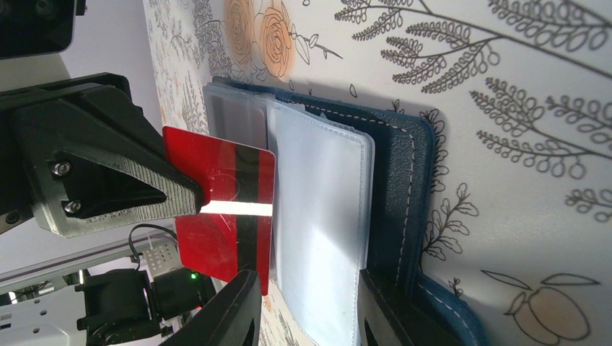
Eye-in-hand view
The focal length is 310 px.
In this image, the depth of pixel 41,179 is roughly 13.9cm.
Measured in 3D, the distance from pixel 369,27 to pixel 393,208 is 4.7cm.
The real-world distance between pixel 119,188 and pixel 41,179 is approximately 3.2cm.
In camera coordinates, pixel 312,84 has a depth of 10.8cm.
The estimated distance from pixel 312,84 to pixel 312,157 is 2.7cm.
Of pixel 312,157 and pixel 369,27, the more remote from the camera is pixel 312,157.
